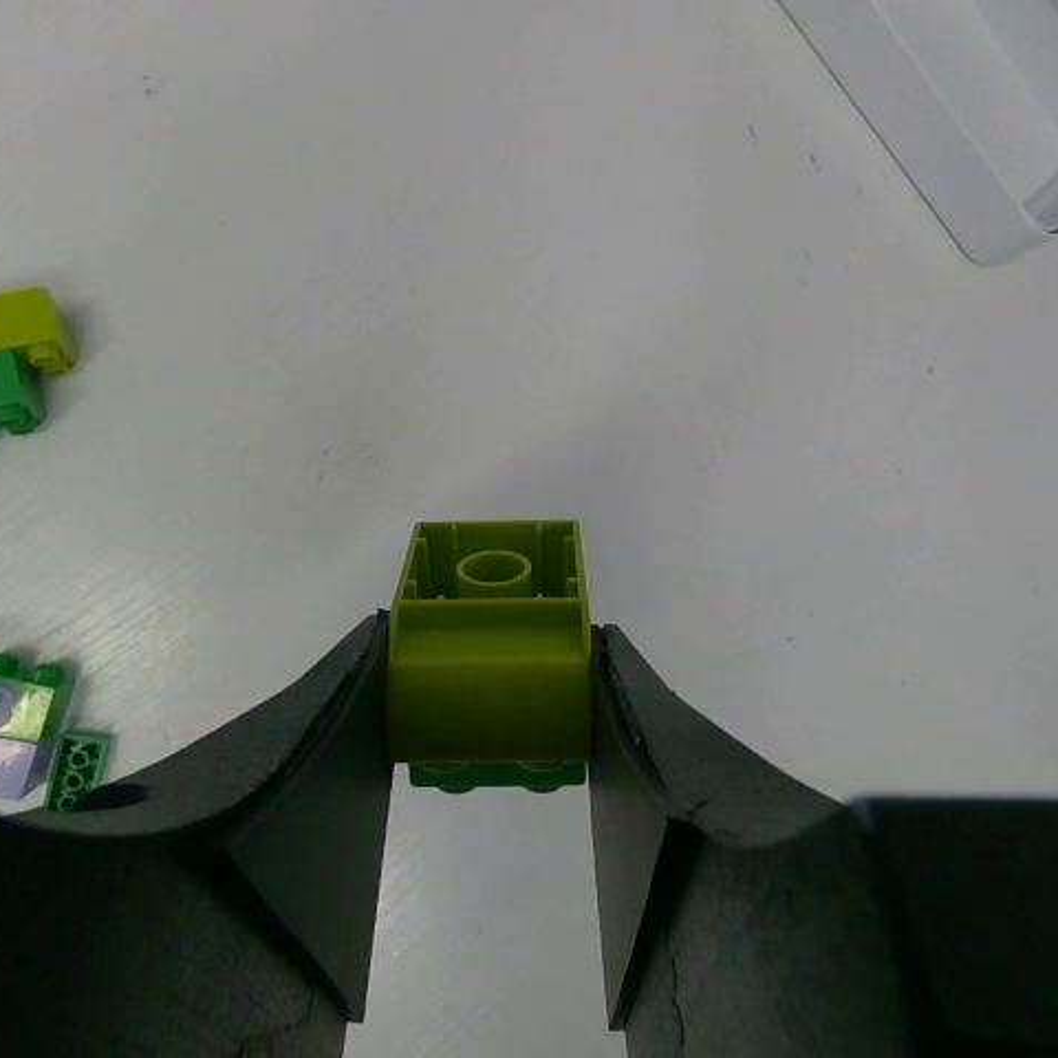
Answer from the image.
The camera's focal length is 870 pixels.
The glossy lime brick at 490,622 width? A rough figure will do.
roughly 3 cm
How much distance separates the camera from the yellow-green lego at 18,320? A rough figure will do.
roughly 30 cm
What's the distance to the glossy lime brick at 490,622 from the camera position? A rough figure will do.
roughly 13 cm
